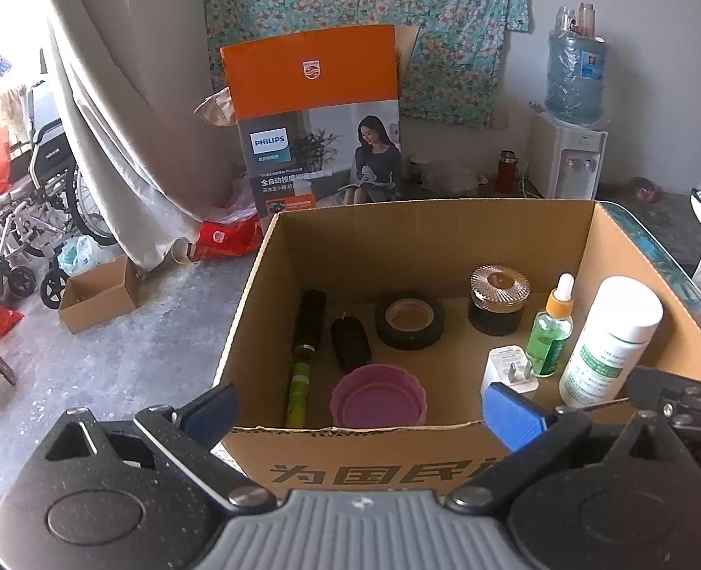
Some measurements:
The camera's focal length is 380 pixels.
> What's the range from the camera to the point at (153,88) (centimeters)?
101.7 cm
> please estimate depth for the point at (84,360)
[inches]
40.1 in
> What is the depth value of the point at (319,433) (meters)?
0.163 m
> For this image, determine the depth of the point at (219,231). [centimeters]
125.7 cm
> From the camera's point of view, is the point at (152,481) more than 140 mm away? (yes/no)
no
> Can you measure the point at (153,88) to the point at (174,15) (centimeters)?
36.5 cm
